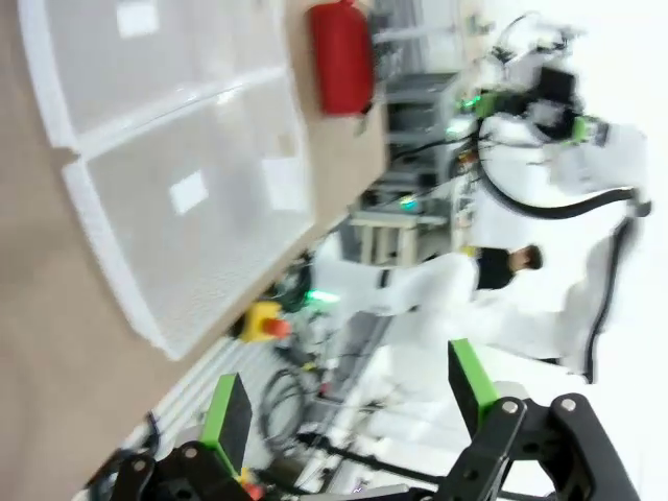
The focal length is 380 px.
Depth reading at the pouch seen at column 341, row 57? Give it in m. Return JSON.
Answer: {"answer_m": 0.573}
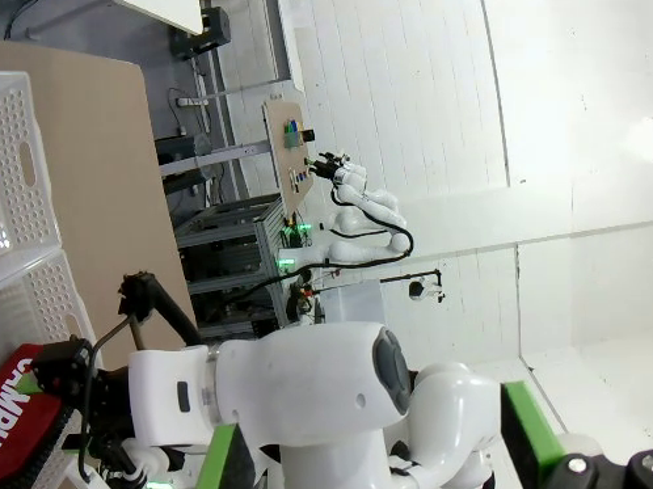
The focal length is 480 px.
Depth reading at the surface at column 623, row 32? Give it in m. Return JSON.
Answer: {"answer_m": 3.392}
